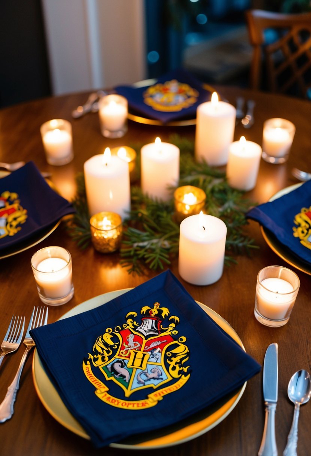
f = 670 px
Input: Measure the yellow plate at (147, 438) to the glass votive holder at (53, 275), straight line. In centimetres, please.
Output: 25.1
Input: Let me know the depth of the glass votive holder at (53, 275). In centimetres, please.
Output: 87.7
Input: the navy blue napkin at (141, 360) or the evergreen sprig nearer to camera
Output: navy blue napkin
Input: What would you say the width of the yellow plate at (147, 438) is? In centimetres, please.
Output: 22.9
Input: Bigger in real life: the glass votive holder at (53, 275) or the white pillar candle at (214, 131)?
Output: white pillar candle
Input: Which object, the yellow plate at (147, 438) or the gold mercury glass votive at (106, 231), has more distance to the camera?
Output: gold mercury glass votive
